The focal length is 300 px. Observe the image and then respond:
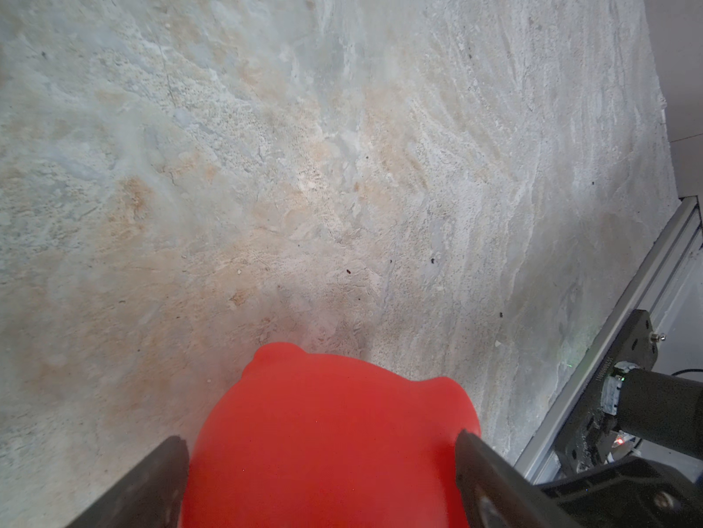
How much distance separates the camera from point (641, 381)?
0.321 meters

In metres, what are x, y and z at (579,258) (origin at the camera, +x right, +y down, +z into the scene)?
(0.219, -0.004, 0.309)

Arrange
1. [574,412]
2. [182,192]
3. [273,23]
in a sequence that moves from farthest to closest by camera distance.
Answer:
[574,412] > [273,23] > [182,192]

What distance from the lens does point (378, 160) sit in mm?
184

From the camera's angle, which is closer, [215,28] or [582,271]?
[215,28]

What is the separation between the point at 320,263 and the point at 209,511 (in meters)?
0.111

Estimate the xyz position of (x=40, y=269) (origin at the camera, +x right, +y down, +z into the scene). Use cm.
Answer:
(-12.0, 0.2, 10.2)

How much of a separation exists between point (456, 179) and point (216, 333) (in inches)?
7.24

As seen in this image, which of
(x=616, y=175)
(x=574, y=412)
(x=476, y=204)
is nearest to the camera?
(x=476, y=204)

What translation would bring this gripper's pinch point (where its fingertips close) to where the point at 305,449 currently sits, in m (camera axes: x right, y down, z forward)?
(-0.004, -0.005, -0.013)

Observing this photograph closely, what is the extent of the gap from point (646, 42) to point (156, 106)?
0.515m

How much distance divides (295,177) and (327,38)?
0.248ft

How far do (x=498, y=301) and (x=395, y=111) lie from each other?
0.156 meters

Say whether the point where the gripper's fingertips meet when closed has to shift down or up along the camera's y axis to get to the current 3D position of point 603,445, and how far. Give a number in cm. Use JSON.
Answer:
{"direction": "down", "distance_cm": 12.1}

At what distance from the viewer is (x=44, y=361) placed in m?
0.102

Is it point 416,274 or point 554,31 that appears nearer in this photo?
point 416,274

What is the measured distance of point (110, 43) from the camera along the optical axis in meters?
0.114

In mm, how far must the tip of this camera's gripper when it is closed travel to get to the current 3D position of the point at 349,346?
81

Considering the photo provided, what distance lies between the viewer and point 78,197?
0.354 feet

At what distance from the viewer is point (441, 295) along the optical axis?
21.2cm

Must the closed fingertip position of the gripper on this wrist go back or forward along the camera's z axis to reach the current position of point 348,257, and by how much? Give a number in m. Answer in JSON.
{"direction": "forward", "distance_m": 0.080}

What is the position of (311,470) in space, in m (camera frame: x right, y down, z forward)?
(-0.011, 0.052, 0.078)

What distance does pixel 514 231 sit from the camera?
0.839 feet

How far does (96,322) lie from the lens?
110mm

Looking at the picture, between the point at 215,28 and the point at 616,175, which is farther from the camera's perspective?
the point at 616,175

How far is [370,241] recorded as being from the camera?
7.14 inches

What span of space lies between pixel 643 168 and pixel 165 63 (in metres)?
0.491
